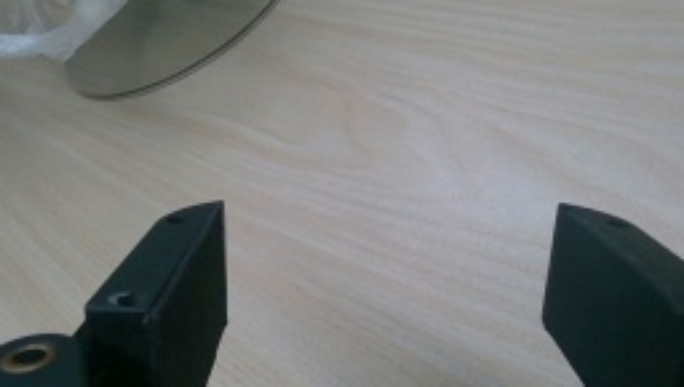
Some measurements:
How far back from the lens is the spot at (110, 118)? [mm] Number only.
262
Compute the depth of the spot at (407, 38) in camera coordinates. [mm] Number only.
217
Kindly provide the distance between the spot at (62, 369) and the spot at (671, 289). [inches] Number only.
2.8
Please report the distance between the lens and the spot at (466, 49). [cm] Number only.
20.2
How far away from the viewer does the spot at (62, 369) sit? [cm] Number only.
6.2
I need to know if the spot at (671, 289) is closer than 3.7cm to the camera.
no
